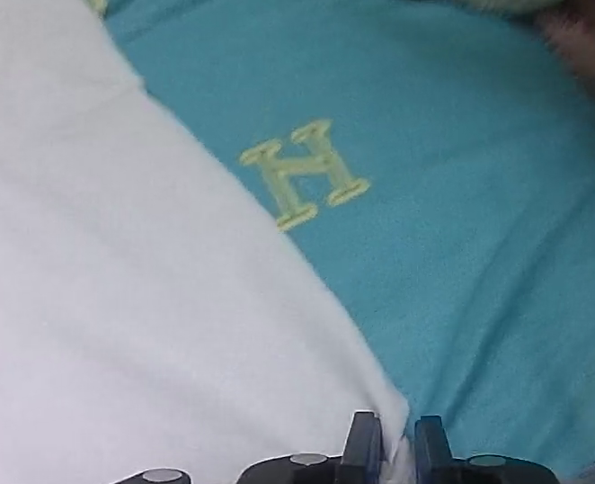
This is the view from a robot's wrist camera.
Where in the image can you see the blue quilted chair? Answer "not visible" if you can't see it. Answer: not visible
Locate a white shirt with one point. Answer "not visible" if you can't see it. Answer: (x=14, y=202)
